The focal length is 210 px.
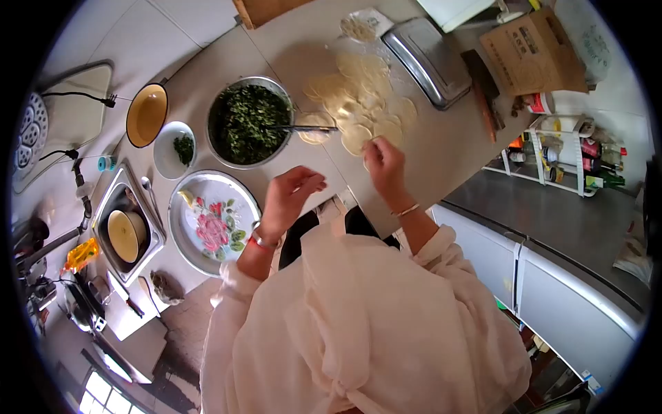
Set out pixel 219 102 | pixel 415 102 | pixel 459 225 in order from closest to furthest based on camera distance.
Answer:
pixel 219 102, pixel 415 102, pixel 459 225

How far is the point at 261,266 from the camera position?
0.344 meters

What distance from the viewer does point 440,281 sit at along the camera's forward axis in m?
0.217

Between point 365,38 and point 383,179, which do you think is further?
point 365,38

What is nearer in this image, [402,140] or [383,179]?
[383,179]

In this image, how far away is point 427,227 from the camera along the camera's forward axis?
38.3 centimetres

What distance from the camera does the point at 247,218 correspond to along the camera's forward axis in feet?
1.754

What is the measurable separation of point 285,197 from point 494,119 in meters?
0.712

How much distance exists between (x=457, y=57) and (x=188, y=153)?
2.773 ft

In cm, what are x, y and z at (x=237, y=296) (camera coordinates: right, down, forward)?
(-17.4, 15.4, 31.6)

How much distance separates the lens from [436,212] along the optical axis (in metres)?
1.154

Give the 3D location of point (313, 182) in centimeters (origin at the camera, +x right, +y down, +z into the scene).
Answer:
(-3.8, -4.2, 34.1)

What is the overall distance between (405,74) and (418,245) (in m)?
0.458

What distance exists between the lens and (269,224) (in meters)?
0.323

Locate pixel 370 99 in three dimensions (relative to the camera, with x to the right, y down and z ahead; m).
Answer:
(0.085, -0.285, 0.498)

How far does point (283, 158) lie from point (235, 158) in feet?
0.409

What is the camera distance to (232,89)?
1.347 ft

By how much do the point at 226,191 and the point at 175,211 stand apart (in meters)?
0.188

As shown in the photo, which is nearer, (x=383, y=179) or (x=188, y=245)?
(x=383, y=179)

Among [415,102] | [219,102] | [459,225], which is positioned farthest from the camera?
[459,225]

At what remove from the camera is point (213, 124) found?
1.402 feet

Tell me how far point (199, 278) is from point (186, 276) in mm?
57

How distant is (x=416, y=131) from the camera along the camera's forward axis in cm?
53.7
